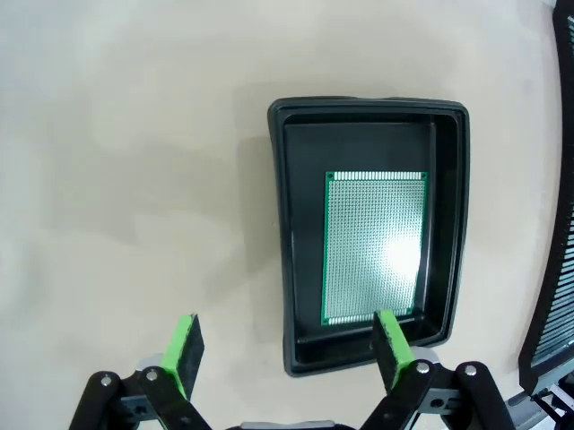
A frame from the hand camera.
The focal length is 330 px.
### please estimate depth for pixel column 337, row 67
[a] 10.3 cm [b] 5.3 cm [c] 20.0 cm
[c]

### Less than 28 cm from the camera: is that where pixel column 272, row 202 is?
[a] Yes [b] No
[a]

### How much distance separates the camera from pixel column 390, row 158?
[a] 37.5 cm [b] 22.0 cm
[b]

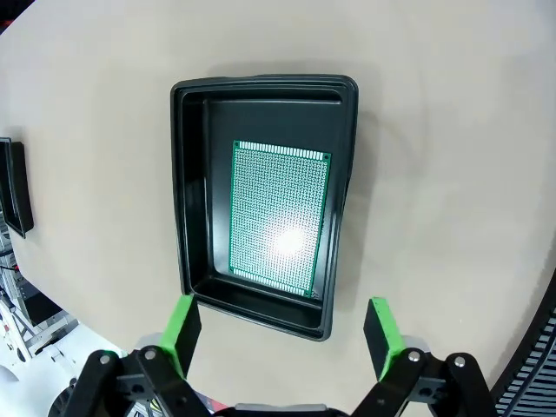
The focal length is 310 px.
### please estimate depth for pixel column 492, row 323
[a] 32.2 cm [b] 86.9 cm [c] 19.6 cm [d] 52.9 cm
[c]

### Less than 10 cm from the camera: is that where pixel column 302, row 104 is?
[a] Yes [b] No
[b]

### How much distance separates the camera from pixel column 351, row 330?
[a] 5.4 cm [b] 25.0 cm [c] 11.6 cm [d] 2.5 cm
[b]

